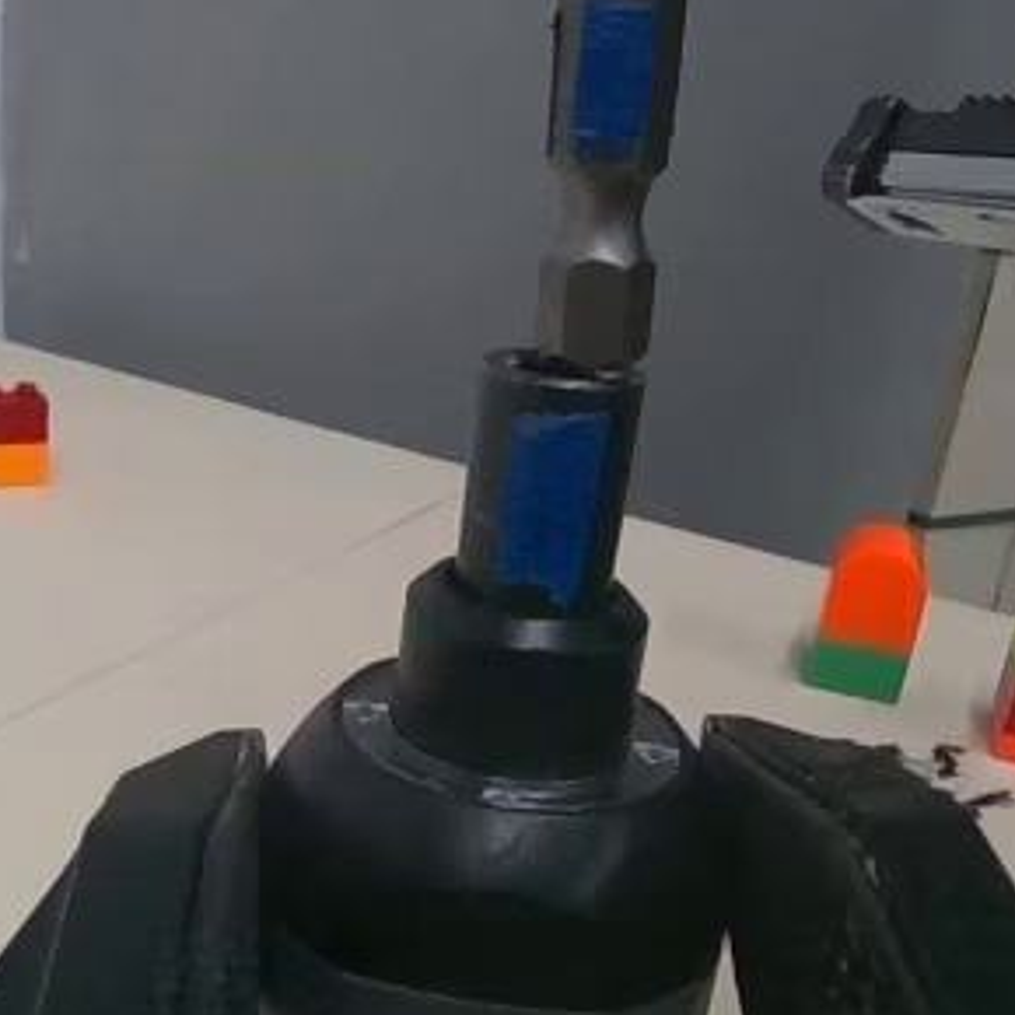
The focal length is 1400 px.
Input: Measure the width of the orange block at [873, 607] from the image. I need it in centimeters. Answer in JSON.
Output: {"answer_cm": 3}
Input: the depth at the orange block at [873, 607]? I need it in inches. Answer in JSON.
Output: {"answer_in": 18}
